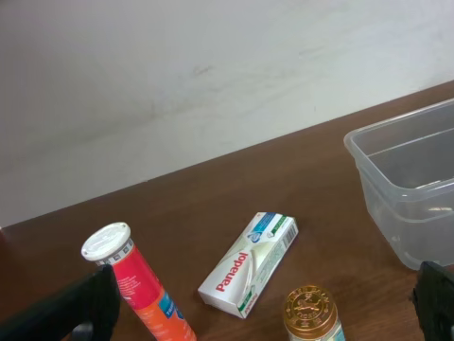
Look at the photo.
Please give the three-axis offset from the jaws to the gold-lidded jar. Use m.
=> 0.031 right, 0.107 down, 0.075 forward
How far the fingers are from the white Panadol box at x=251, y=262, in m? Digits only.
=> 0.219
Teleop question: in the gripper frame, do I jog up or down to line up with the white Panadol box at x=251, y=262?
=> down
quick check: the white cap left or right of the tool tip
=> left
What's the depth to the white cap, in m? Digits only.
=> 0.202
